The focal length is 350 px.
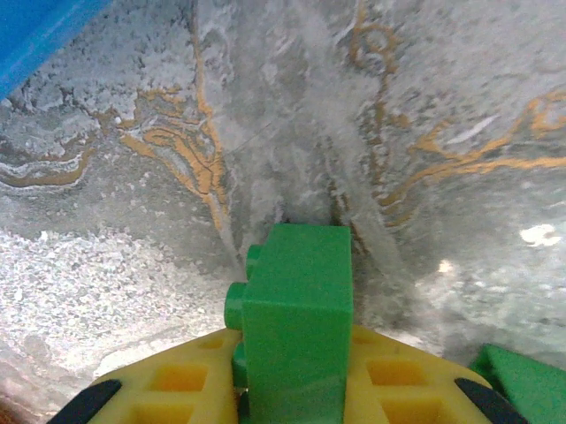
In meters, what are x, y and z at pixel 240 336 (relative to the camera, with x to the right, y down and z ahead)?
(-0.011, 0.030, 0.083)

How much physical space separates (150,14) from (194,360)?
3.03 inches

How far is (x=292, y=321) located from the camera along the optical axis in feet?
0.204

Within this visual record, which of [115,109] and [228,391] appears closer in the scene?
[228,391]

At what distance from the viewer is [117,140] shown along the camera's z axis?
0.091m

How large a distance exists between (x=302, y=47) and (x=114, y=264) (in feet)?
0.272

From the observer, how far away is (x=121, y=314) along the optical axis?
11.3 centimetres

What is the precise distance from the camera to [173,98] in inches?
3.30

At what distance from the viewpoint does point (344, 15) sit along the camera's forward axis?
71 mm

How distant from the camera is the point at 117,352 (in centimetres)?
12.0

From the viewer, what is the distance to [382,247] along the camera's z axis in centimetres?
8.8

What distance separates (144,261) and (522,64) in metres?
0.106

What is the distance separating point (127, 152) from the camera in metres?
0.091

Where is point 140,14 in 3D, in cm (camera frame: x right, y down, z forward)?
(-3.3, -4.5, 7.8)

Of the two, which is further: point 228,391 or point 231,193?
point 231,193

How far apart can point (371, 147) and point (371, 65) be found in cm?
1.8

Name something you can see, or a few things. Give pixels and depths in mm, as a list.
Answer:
- marble table (133, 266): 105 mm
- green brick (298, 309): 61 mm

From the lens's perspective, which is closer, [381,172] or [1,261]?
[381,172]
